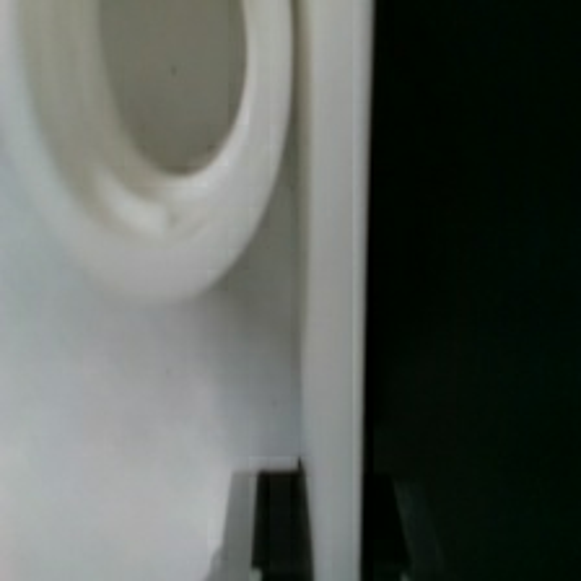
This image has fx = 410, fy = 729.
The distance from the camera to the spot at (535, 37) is 0.089 meters.
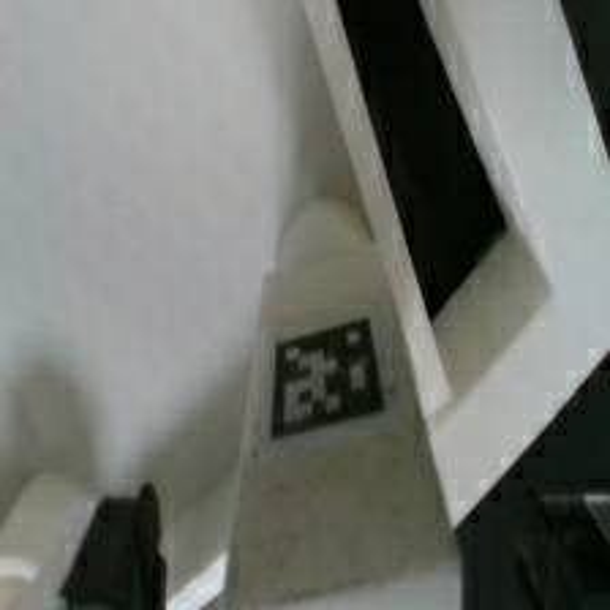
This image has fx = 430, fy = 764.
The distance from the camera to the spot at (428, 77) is 0.126 meters.
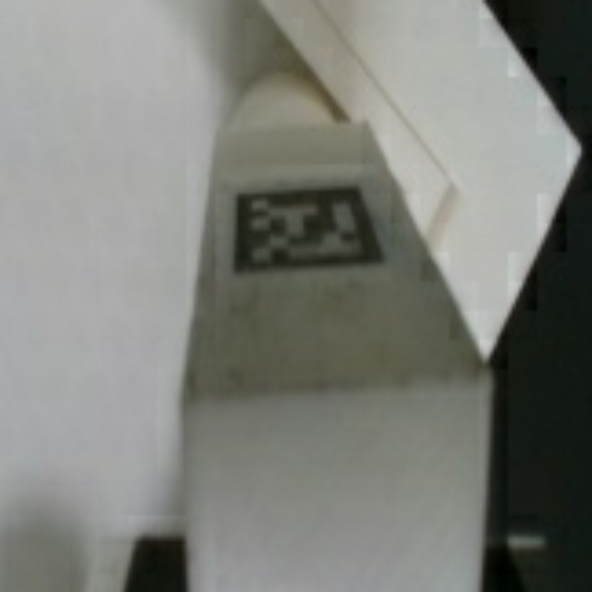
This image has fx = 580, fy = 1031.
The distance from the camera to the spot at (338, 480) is 0.063 meters.
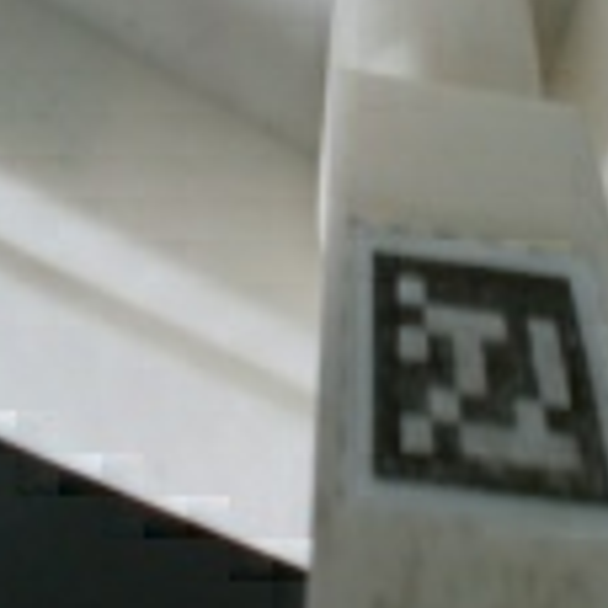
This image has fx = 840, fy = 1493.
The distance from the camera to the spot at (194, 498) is 0.142 meters.
